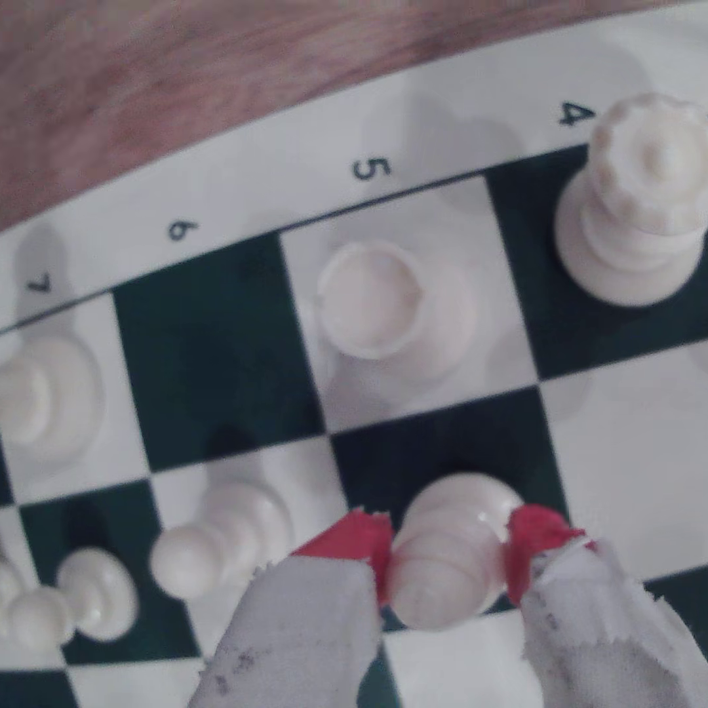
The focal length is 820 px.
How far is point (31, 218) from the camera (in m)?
0.150
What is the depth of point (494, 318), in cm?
13.5
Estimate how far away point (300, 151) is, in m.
0.140
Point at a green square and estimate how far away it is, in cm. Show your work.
Position in the image: (206, 311)
Edges: (191, 260), (238, 452)
Apparent size = sqrt((238 - 191)**2 + (452 - 260)**2) = 198 px
Actual size ~ 3.7 cm
Distance from the camera = focal length * actual size / apparent size = 820 * 3.7 / 198 = 15.3 cm
